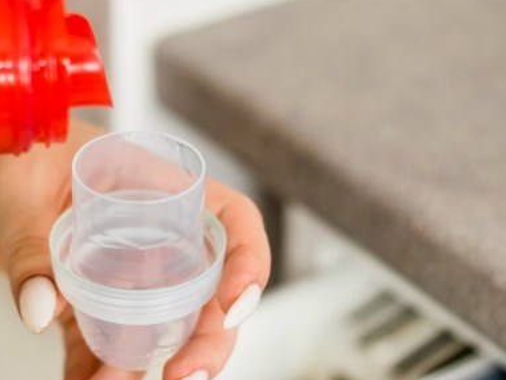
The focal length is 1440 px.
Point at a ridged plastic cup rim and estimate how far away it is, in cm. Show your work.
Location: (136, 297)
Opposite edges: (58, 284), (216, 284)
Size in pixels = 216 - 58 = 158 px
True size ~ 5.1 cm
Depth = focal length * true size / size in pixels = 1440 * 5.1 / 158 = 46.5 cm
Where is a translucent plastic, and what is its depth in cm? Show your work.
Location: (138, 245)
Opposite edges: (135, 368), (140, 133)
Size in pixels = sqrt((140 - 135)**2 + (368 - 133)**2) = 235 px
True size ~ 7.8 cm
Depth = focal length * true size / size in pixels = 1440 * 7.8 / 235 = 47.8 cm
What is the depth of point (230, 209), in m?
0.508
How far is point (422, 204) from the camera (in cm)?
61.2
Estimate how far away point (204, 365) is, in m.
0.477
